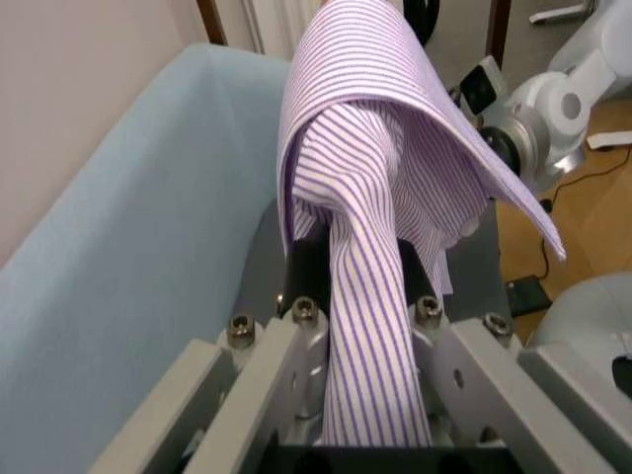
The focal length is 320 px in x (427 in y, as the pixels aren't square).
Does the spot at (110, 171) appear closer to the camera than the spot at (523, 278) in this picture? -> yes
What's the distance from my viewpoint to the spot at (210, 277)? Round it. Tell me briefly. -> Roughly 29 inches.
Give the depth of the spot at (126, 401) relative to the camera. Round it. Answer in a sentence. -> Its depth is about 21 inches.
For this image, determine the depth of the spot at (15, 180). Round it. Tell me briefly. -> Roughly 19 inches.
